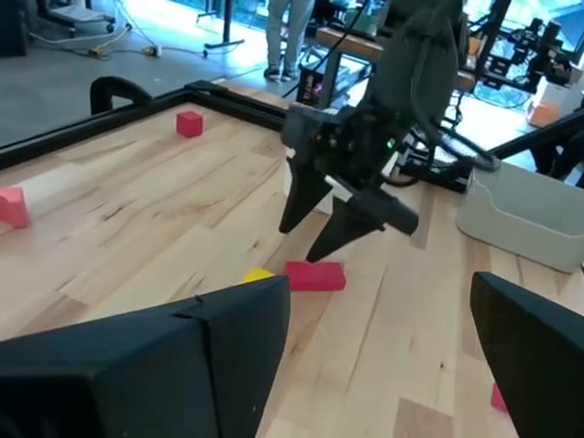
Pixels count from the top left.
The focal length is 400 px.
**My fingers vs the red bar seen at x=314, y=276: how far apart, left to right, in centimetres? A rough figure will do.**
4 cm to the left, more or less.

**Project the fingertip-to-red bar seen at x=314, y=276 vector onto the approach axis: how long is it, in centimetres? A rough figure will do.**
Approximately 27 cm.

